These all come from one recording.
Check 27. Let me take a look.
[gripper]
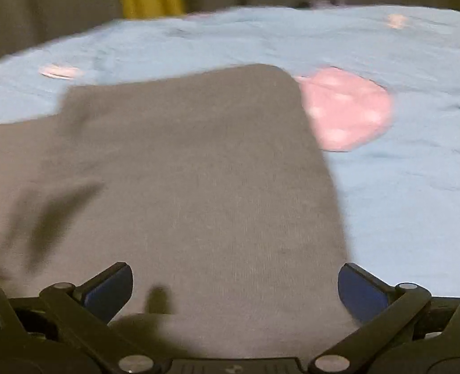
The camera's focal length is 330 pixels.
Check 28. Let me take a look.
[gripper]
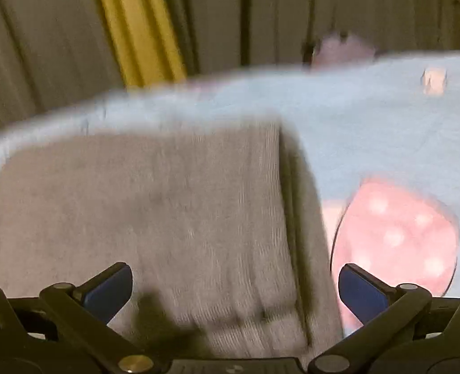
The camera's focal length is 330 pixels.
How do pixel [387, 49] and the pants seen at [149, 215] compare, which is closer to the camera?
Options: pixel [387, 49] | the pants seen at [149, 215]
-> the pants seen at [149, 215]
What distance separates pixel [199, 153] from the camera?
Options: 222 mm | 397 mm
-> 222 mm
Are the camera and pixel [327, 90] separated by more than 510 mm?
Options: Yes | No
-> No
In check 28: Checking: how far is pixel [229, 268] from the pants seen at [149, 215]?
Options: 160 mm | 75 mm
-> 75 mm
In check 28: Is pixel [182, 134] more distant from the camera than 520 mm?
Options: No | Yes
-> No
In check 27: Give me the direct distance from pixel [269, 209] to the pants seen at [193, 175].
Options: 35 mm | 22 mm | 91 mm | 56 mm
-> 56 mm
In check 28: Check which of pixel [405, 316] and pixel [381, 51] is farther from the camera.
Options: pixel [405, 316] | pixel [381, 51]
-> pixel [381, 51]
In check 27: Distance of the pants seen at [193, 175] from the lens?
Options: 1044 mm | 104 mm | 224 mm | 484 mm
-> 224 mm
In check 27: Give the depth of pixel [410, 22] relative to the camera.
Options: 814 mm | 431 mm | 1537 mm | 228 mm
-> 431 mm
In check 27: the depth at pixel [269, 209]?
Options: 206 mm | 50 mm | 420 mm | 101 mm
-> 206 mm
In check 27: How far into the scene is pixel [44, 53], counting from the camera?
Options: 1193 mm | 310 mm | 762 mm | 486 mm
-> 486 mm
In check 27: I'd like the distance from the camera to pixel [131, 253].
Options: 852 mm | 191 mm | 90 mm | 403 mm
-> 191 mm
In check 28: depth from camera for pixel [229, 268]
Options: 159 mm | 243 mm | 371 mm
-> 159 mm
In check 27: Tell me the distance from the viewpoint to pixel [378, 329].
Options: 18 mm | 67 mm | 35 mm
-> 67 mm
